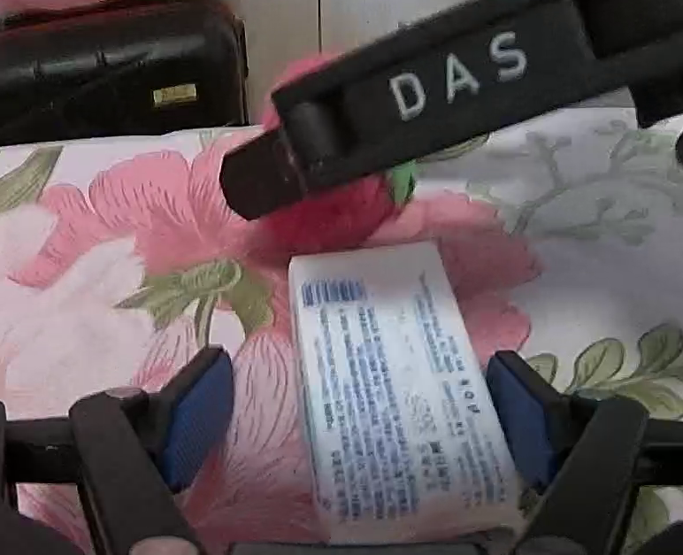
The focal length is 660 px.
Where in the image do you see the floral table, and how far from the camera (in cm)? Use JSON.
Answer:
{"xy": [611, 212], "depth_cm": 22.3}

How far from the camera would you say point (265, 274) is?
0.198 m

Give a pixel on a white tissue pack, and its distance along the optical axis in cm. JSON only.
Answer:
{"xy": [399, 398], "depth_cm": 14.0}

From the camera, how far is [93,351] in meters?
0.174

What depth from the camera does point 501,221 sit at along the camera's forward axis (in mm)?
218

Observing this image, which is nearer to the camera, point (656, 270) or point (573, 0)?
point (573, 0)

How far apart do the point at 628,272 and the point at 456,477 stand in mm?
109

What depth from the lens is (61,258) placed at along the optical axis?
0.201m

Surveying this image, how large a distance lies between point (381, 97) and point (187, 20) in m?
0.657

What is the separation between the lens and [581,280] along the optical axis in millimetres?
197

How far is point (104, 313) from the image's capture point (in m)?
0.184

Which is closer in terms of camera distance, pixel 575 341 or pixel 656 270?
pixel 575 341

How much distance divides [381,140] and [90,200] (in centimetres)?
16.0

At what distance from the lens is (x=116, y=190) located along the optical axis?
226 millimetres

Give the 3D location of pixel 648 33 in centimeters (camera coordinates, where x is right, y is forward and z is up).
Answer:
(3.7, 6.9, 2.9)

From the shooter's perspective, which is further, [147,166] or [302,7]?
[302,7]

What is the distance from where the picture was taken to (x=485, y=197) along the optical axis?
0.227m

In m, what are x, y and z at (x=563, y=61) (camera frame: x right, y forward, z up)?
(0.027, 0.075, 0.026)

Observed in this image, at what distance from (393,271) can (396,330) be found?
0.020 meters
